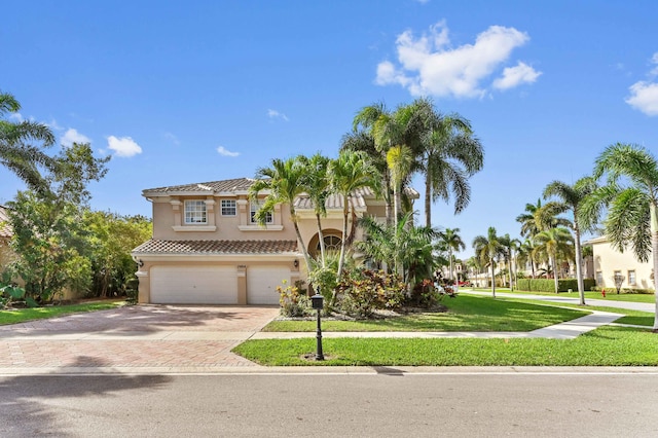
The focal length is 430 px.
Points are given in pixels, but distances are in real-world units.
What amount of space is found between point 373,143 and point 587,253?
48.3m

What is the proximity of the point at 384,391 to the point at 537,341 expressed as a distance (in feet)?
19.5

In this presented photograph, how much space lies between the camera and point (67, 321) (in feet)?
52.1

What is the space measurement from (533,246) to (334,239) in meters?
43.4

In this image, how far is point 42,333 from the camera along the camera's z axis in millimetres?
12961

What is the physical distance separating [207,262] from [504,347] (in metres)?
16.5

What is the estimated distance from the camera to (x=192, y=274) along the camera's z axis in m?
23.0

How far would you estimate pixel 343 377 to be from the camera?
796cm

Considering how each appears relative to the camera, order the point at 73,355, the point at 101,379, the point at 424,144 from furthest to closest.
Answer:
the point at 424,144 > the point at 73,355 > the point at 101,379

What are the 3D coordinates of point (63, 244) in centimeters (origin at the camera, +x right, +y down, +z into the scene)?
(-1364, 129, 2217)

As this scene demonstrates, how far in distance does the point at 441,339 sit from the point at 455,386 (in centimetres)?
408

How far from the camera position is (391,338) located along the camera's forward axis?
11.6 meters

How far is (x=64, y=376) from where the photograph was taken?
8102 mm

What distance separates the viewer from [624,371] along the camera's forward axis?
27.4 ft

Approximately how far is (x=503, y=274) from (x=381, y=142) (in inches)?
2508

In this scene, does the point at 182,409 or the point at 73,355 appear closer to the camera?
the point at 182,409

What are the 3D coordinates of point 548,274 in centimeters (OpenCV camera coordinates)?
(3178, 796, 6256)

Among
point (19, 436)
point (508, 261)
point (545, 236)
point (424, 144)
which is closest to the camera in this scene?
point (19, 436)

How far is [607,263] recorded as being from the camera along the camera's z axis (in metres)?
44.1

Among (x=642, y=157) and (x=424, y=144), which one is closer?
(x=642, y=157)

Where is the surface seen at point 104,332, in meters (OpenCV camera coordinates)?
(-6.82, 3.45, 13.12)

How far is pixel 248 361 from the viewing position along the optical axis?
9148mm

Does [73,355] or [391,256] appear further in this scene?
[391,256]
